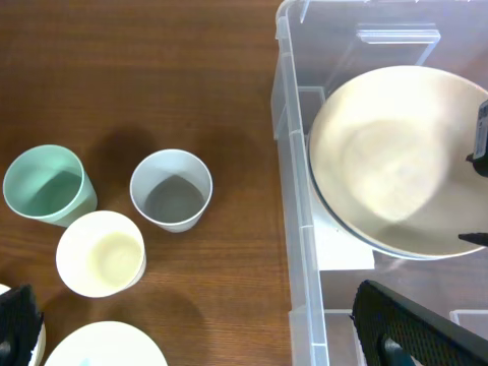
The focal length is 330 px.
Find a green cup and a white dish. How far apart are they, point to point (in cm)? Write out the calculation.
Green cup: pixel (49, 193), depth ≈ 38.1 cm
White dish: pixel (108, 344), depth ≈ 33.1 cm
Gap in the image plane ≈ 17.1 cm
Depth gap = 38.1 - 33.1 = 5.0 cm
Straight-line distance = √(gap in the image plane² + depth gap²) = √(17.1² + 5.0²) = 17.8 cm
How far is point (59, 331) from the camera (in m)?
0.346
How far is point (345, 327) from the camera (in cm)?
34.6
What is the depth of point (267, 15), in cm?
49.9
